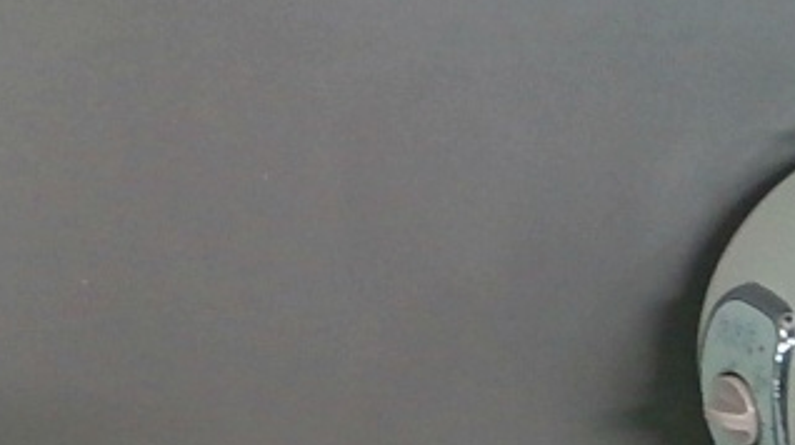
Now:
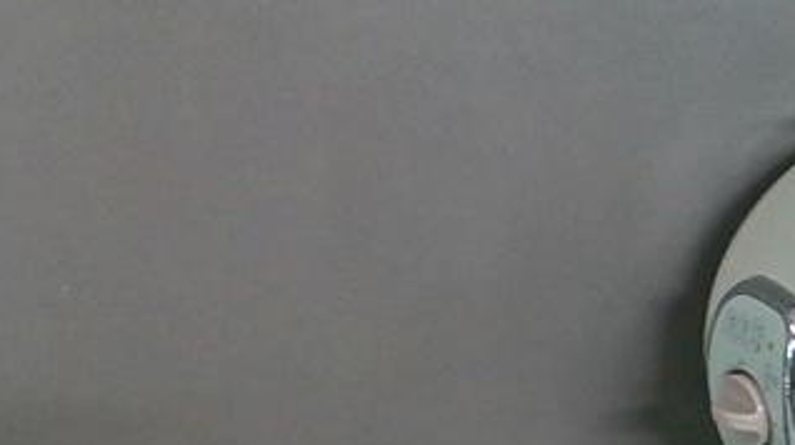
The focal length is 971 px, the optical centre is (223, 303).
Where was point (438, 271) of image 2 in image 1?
[444, 272]
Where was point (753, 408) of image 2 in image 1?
[744, 409]
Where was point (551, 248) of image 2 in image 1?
[552, 253]
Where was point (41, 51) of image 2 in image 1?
[66, 53]
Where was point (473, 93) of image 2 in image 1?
[481, 102]
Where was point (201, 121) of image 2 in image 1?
[219, 124]
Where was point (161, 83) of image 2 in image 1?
[181, 87]
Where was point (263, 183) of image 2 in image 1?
[277, 185]
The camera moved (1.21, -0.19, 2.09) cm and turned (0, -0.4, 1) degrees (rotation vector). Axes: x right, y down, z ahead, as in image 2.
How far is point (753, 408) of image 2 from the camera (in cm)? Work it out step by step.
In image 1: (744, 409)
Lens distortion: small
With the camera's turn undone = (744, 409) rotated by (0, 0.4, -1) degrees = (755, 400)
Parallax in y = 400 - 408 = -8 px, too small to triangulate
Depth by eye ≈ 47.3 cm
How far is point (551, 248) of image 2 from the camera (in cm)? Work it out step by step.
In image 1: (552, 253)
Lens distortion: small
With the camera's turn undone = (552, 253) rotated by (0, 0.4, -1) degrees = (559, 247)
Parallax in x = 559 - 551 = 8 px, too small to triangulate
Depth by eye ≈ 55.5 cm
